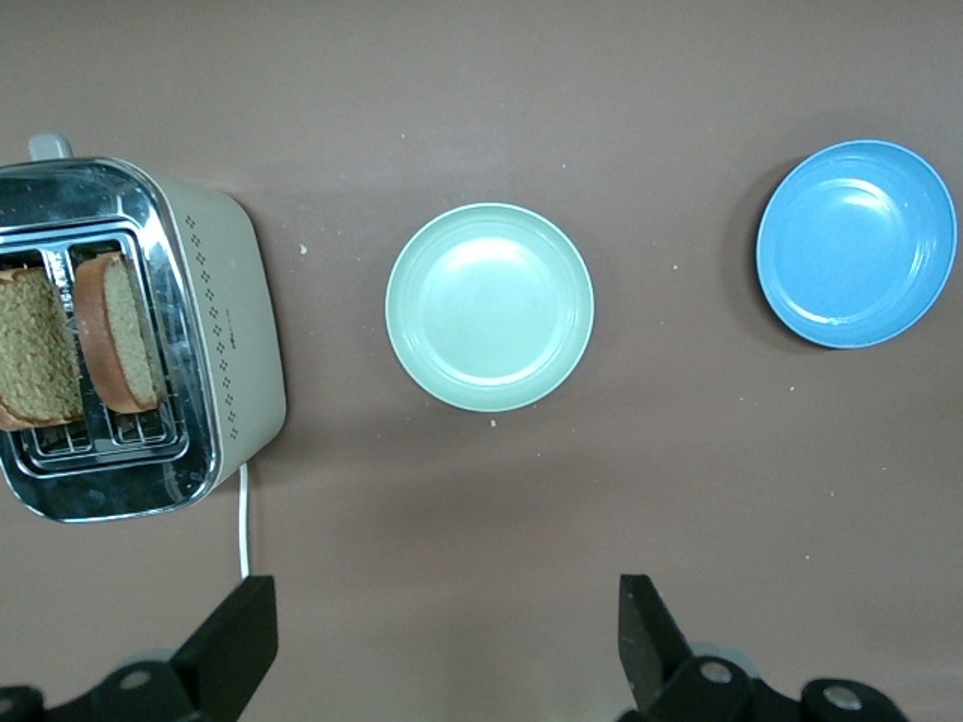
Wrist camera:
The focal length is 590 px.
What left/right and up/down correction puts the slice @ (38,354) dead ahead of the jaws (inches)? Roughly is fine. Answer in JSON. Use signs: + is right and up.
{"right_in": -11, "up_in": 2}
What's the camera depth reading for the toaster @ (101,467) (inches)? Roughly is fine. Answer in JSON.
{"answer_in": 16}
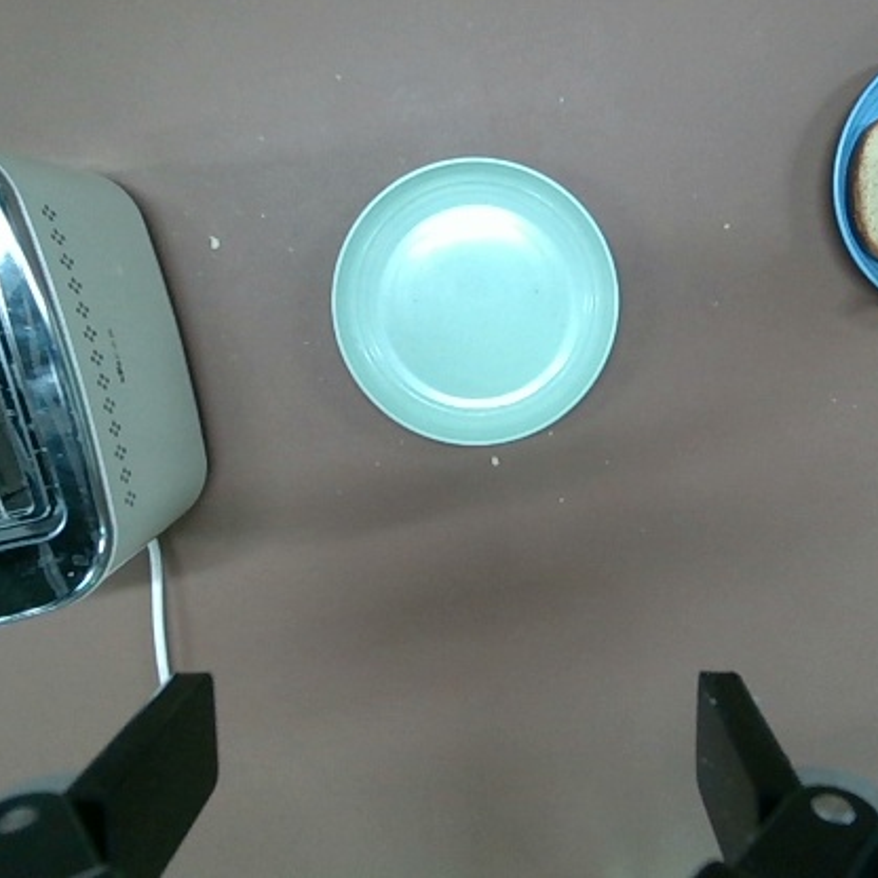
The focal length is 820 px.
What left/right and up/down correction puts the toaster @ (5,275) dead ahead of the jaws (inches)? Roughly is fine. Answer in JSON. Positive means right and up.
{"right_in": -9, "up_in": 4}
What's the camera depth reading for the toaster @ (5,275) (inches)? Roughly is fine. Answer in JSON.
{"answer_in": 16}
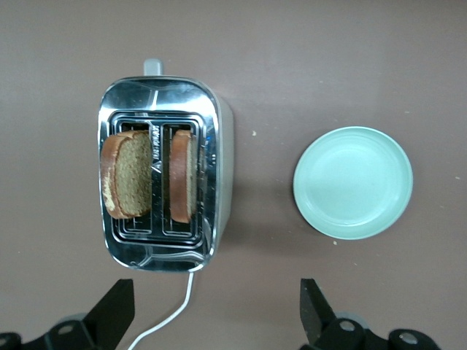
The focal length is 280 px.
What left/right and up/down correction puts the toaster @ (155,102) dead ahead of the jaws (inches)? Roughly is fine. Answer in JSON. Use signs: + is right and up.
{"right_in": -3, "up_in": 5}
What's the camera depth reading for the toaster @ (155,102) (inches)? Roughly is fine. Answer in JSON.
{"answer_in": 13}
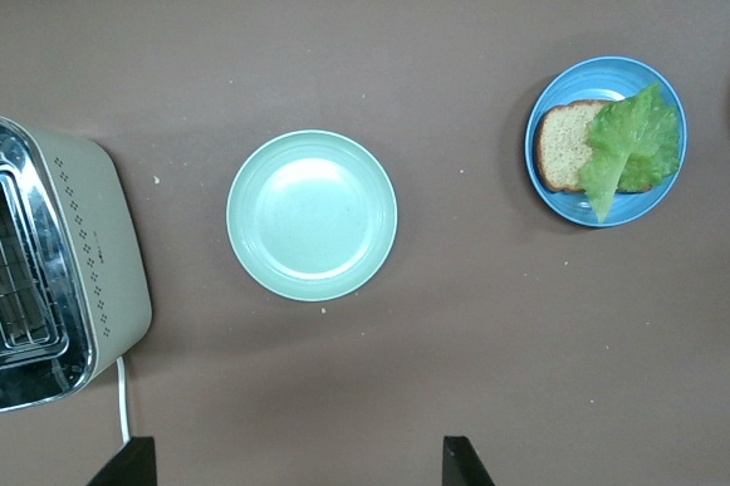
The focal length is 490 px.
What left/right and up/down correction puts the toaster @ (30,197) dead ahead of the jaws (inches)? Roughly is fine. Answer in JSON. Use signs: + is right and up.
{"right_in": -9, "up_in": 4}
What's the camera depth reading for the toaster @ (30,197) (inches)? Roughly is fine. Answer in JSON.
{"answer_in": 16}
